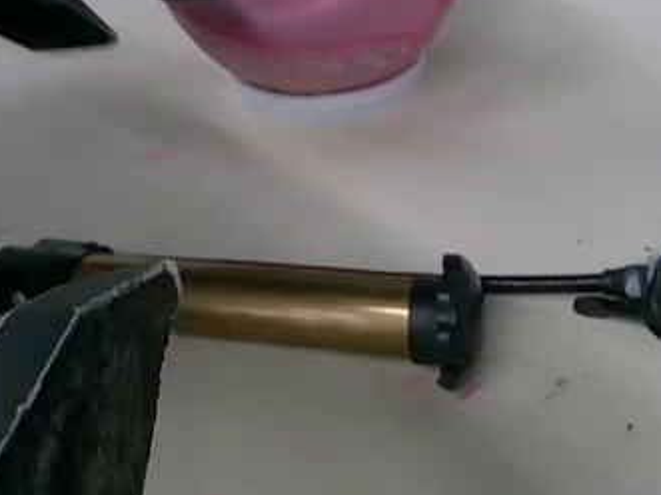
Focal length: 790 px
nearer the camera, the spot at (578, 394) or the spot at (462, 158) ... the spot at (578, 394)
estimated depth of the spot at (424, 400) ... 27.2 cm
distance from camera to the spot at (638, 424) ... 25.4 cm
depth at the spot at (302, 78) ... 39.8 cm
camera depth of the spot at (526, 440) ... 25.4 cm
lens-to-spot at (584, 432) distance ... 25.5 cm
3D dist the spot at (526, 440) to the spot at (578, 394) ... 2.7 cm
